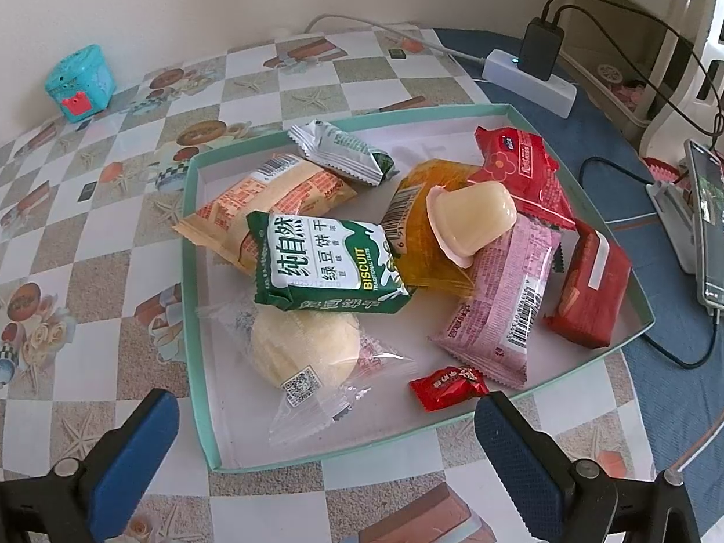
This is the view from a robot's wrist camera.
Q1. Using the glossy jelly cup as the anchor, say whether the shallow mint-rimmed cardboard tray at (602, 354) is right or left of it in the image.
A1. right

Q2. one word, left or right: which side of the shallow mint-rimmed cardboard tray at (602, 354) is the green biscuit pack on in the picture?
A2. left

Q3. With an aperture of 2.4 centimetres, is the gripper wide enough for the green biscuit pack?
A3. no

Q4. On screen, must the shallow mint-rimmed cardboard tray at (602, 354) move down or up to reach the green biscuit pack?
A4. up

